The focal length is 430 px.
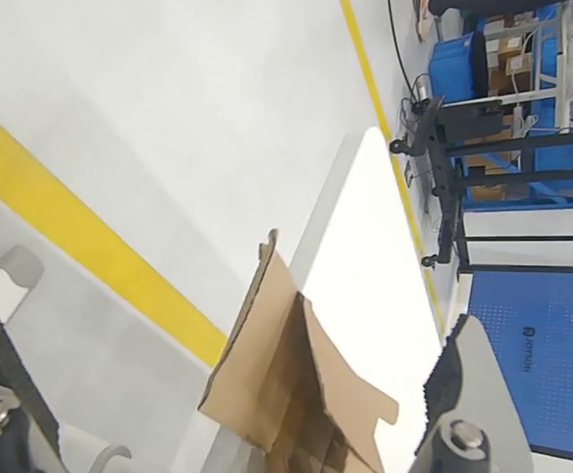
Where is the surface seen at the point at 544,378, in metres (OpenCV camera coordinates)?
(1.941, 1.060, 3.238)

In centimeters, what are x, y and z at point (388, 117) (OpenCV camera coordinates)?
(51.9, -60.4, 235.7)

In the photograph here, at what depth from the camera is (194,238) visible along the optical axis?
104.6cm

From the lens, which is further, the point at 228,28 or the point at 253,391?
the point at 228,28

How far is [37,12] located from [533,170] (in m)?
3.041

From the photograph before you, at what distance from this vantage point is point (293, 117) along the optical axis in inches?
58.58

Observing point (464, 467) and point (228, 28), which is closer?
point (464, 467)

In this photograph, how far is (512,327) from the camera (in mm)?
3606

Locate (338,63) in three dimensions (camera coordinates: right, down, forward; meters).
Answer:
(0.201, -0.675, 1.811)

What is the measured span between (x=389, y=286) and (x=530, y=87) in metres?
3.028

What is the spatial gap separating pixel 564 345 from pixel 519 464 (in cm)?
395.0

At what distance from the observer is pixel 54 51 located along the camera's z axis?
0.746 meters

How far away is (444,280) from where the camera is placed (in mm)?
3634

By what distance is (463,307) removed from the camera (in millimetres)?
3909

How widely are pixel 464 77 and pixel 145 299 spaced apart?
278.9cm

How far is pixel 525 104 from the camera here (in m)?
2.852

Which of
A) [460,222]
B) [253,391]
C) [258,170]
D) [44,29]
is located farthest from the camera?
[460,222]

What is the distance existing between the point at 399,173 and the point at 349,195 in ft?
7.496

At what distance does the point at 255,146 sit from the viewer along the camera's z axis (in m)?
1.296

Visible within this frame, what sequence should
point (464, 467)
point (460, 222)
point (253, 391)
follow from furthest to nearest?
point (460, 222), point (253, 391), point (464, 467)

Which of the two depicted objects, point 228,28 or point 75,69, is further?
point 228,28

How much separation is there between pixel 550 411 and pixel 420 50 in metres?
2.643

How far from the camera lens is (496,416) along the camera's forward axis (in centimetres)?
9.1
